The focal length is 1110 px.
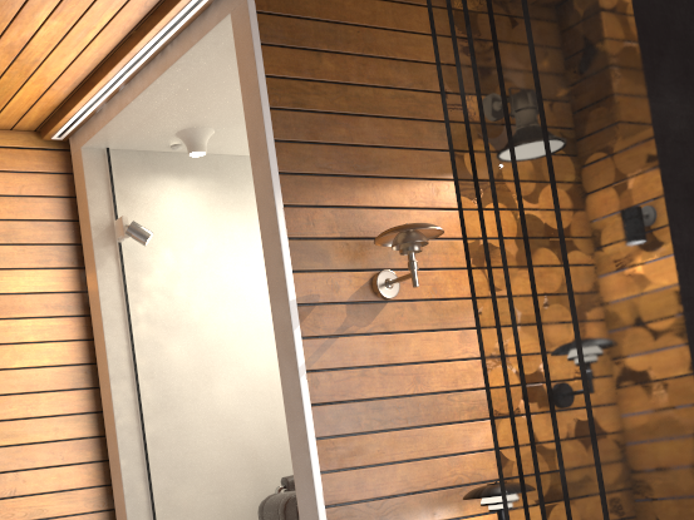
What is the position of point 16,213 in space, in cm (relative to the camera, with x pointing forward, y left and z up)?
(599, 177, 25)

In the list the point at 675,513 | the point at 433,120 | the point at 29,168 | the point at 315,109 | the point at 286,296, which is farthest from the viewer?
the point at 29,168

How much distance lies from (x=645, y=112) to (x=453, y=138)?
0.33 m

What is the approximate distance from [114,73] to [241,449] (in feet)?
7.12

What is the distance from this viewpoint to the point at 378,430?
4468 mm

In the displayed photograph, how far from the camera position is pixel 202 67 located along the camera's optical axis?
17.2 ft

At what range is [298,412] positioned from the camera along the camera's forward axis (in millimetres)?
4329

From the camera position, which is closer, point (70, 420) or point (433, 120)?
point (433, 120)

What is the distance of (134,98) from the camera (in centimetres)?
551

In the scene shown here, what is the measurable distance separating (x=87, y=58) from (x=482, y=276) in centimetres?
379

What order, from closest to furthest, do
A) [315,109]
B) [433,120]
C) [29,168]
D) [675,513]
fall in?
[675,513]
[315,109]
[433,120]
[29,168]

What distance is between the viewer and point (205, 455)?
606cm

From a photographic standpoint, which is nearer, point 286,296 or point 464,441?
point 286,296

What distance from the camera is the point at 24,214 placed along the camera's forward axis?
601 cm

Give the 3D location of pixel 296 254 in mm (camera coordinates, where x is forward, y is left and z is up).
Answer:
(4448, 200, 18)

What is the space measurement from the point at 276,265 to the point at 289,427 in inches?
25.7

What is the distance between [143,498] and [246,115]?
7.50 feet

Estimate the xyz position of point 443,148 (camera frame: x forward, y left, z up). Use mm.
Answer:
(5024, -426, 488)

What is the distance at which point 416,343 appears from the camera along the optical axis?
4681mm

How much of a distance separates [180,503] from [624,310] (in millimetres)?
4485

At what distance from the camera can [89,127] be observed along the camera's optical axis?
19.6 ft

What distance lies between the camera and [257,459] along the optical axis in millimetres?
6237

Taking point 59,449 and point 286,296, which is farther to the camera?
point 59,449
